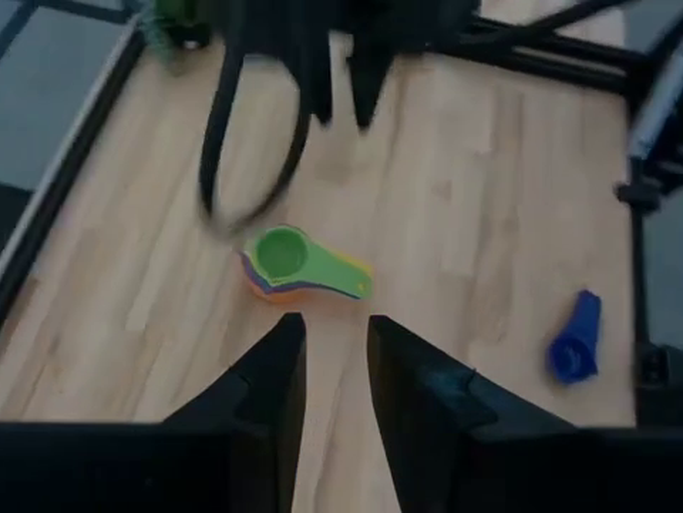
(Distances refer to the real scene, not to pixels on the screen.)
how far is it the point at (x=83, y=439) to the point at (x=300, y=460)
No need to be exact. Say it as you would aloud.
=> forty-nine centimetres
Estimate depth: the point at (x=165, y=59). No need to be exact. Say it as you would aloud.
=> sixty-six centimetres
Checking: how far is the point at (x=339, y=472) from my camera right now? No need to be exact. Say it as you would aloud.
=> forty-eight centimetres
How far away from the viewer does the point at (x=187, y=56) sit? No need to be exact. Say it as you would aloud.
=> sixty-seven centimetres
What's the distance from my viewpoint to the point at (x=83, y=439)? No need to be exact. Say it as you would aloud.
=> three centimetres
